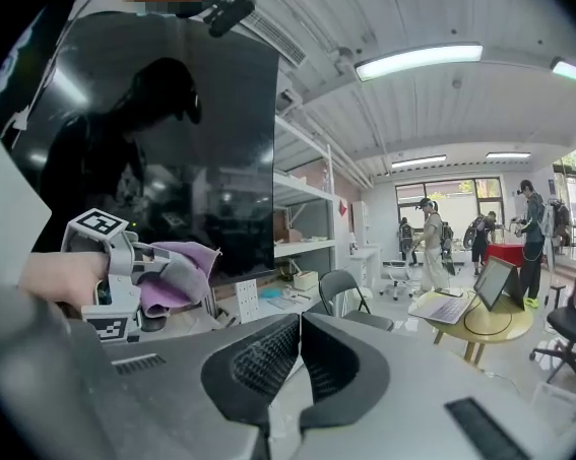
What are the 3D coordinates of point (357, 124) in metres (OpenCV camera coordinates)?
(1.234, -1.986, 2.385)

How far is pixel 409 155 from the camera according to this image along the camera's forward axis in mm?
3108

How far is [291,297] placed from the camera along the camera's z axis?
47.94 inches

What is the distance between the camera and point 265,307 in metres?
1.084

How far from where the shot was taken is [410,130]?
2220mm

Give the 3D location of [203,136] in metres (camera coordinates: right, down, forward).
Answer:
(-0.174, -0.191, 0.272)

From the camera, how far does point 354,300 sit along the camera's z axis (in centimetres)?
170.8

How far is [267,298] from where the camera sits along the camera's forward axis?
1.236 m

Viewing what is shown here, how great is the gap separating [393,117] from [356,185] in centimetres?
276.7

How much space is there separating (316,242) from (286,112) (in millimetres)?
1707

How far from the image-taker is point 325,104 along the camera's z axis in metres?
1.951

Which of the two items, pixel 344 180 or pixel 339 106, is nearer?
pixel 339 106

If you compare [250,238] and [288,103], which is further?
[288,103]

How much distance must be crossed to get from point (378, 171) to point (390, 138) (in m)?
1.901

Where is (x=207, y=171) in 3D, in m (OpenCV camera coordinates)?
(-0.161, -0.118, 0.284)

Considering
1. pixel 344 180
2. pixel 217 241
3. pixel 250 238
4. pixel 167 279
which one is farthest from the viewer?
pixel 344 180

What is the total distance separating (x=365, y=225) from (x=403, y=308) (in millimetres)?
2725

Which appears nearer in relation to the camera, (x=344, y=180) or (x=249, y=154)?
(x=249, y=154)

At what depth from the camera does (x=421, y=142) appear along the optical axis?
2367 millimetres

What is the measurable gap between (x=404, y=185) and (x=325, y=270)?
4891 mm

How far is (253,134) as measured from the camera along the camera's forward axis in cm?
34.2

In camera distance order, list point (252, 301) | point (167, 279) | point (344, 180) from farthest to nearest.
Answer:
point (344, 180) > point (252, 301) > point (167, 279)

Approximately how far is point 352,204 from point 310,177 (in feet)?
6.743
